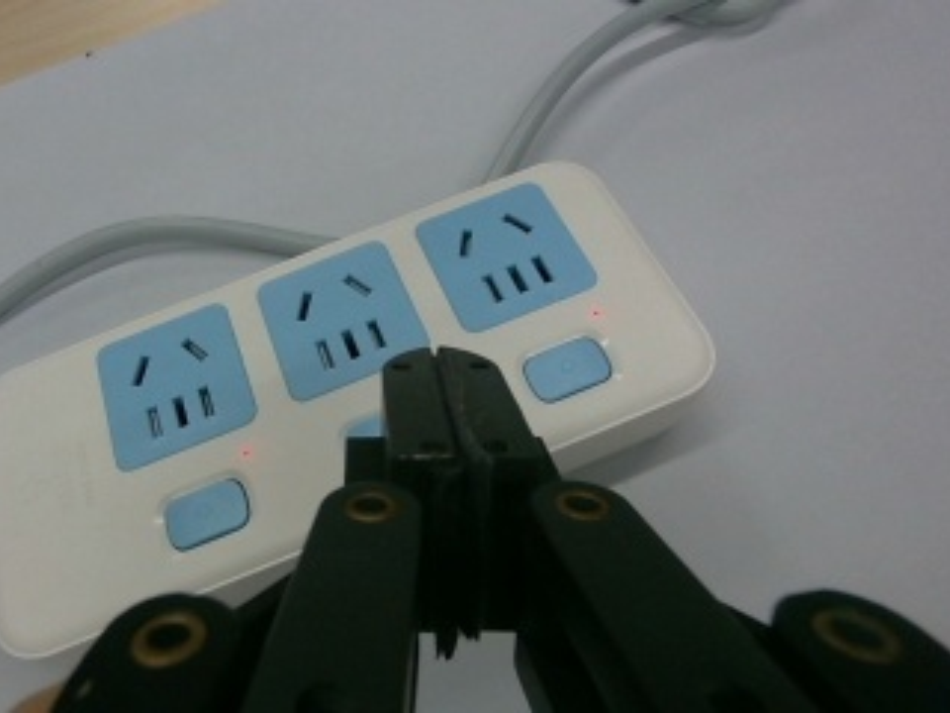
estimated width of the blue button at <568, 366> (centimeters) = 1.1
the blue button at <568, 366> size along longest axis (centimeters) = 1.8
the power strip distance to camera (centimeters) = 14.6
